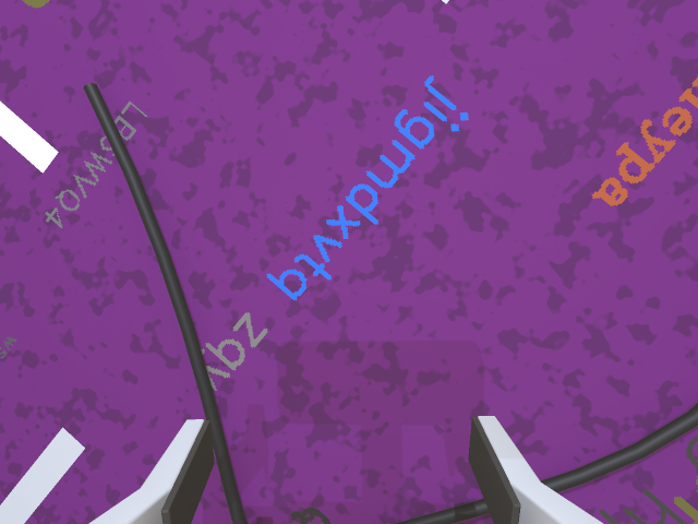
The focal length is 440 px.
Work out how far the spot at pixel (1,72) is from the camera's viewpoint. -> 17.3 centimetres.
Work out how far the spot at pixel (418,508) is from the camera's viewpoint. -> 16.3 centimetres.
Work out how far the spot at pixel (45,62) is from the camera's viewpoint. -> 17.1 centimetres.
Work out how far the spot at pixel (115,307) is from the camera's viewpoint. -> 17.2 centimetres.
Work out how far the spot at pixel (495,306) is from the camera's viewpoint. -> 15.7 centimetres.
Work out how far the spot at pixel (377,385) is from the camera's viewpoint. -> 16.3 centimetres.
